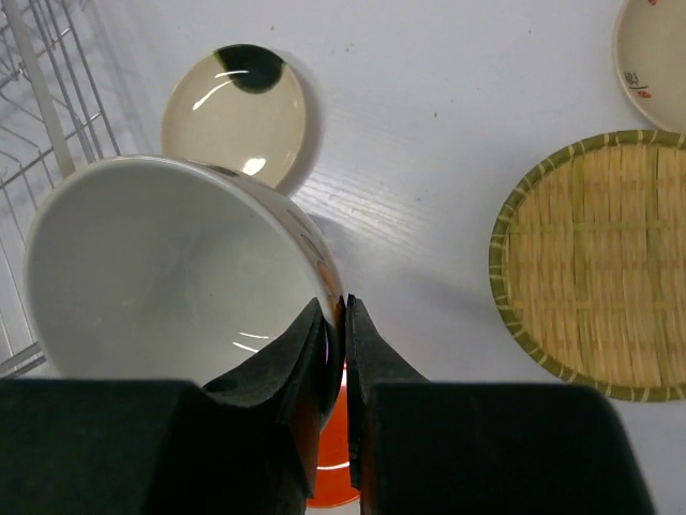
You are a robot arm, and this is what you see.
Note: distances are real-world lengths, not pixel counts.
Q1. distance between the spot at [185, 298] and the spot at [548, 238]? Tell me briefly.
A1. 24.4 cm

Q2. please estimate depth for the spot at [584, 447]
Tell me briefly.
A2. Maybe 3.1 cm.

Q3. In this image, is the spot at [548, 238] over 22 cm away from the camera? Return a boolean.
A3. true

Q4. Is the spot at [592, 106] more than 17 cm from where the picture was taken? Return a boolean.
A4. true

